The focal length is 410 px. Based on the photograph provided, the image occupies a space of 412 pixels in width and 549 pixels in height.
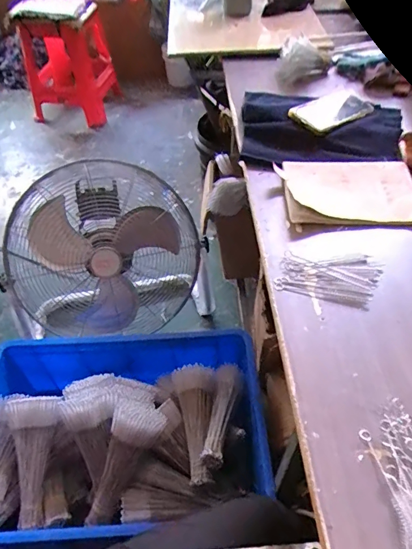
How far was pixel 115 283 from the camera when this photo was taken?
1.070 m

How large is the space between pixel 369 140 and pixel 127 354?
72.8cm

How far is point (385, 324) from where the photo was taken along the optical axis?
19.12 inches

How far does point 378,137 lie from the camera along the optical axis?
704 mm

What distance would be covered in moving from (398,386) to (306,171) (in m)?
0.347

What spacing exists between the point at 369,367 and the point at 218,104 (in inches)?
34.11

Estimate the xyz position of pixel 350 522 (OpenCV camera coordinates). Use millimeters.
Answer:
(127, 217, 361)

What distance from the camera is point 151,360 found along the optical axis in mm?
1062

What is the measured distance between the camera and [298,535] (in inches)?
20.39

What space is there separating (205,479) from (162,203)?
648 mm

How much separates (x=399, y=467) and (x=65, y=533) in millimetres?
631

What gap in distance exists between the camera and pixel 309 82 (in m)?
0.873

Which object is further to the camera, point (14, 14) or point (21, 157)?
point (21, 157)

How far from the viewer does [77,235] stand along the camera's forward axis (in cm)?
108.1

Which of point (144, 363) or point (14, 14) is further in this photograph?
point (14, 14)

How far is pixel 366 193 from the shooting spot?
0.617 m

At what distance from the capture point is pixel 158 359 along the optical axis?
3.488 feet

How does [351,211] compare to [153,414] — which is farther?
[153,414]

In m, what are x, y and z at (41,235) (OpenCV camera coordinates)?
(-0.413, -0.098, 1.031)

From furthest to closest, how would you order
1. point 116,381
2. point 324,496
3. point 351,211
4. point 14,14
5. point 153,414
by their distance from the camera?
point 14,14 → point 116,381 → point 153,414 → point 351,211 → point 324,496

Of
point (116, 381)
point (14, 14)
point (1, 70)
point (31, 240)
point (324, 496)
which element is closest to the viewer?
point (324, 496)

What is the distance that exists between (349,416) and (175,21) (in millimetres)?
1079

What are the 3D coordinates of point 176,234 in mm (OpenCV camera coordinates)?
(-73, -102, 1038)
